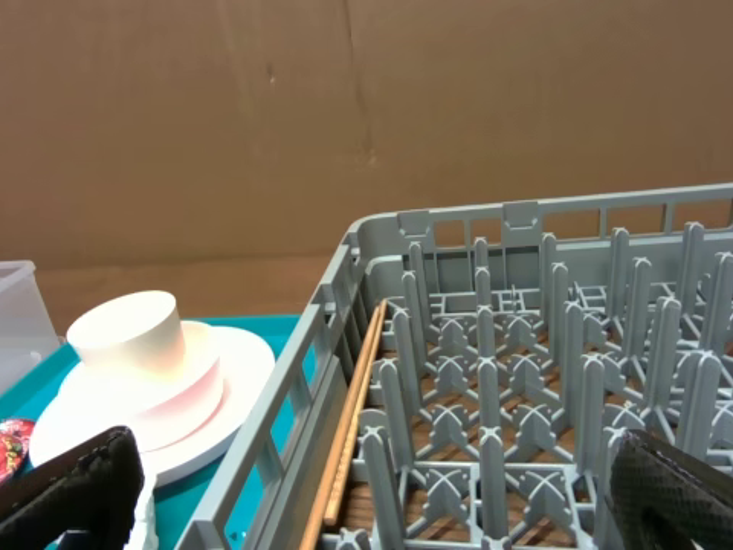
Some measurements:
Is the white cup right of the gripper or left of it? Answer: To grasp the white cup, the jaws have to slide left.
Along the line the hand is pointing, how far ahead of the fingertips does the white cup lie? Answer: The forward distance from the fingertips along the approach axis to the white cup is 211 millimeters.
